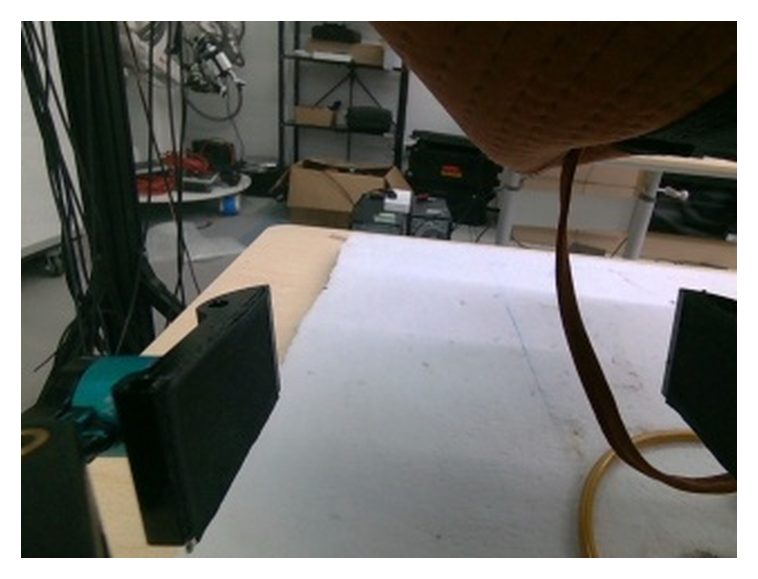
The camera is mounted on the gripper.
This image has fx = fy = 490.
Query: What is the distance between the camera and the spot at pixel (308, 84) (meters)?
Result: The spot at pixel (308, 84) has a depth from the camera of 3.37 m.
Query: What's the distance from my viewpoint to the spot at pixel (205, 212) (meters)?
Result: The spot at pixel (205, 212) lies at roughly 2.84 m from the camera.
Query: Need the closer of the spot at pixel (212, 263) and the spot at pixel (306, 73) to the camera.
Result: Weighing the spot at pixel (212, 263) against the spot at pixel (306, 73) for camera distance, the nearer is the spot at pixel (212, 263).
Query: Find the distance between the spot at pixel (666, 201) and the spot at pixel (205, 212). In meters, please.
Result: The Euclidean distance from the spot at pixel (666, 201) to the spot at pixel (205, 212) measures 2.64 m.
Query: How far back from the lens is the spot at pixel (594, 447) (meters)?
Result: The distance from the camera to the spot at pixel (594, 447) is 0.22 m.
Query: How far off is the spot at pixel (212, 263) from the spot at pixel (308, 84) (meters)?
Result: The real-world distance between the spot at pixel (308, 84) and the spot at pixel (212, 263) is approximately 1.78 m.
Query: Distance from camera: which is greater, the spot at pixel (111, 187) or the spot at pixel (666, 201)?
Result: Depth comparison of the spot at pixel (111, 187) and the spot at pixel (666, 201): the farther is the spot at pixel (666, 201).
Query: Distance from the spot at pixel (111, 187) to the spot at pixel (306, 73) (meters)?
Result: From the spot at pixel (306, 73) to the spot at pixel (111, 187) it is 2.60 m.
